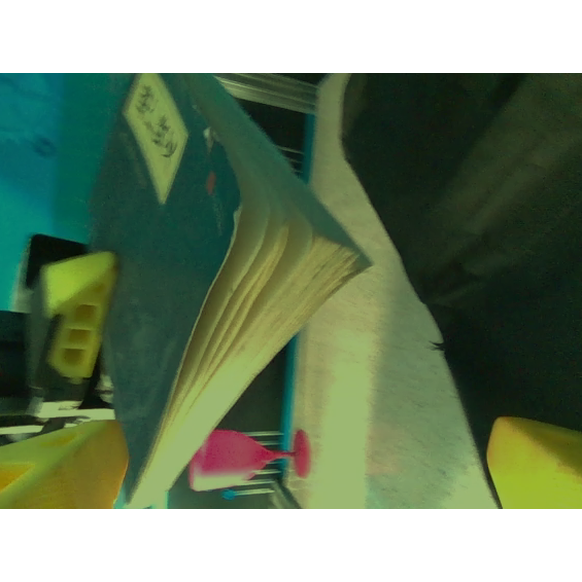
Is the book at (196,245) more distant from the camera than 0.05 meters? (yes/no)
yes
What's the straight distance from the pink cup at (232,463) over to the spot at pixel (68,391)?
0.434 meters
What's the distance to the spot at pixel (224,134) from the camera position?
0.116 meters
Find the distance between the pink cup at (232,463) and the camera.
0.586 meters
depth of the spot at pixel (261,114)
0.745 meters
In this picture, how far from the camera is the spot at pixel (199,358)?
0.112 meters
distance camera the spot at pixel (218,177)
0.109 meters
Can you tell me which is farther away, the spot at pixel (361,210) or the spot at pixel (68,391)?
the spot at pixel (361,210)
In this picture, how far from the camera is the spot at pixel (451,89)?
0.241 meters
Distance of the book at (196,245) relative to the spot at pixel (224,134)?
0.033 meters
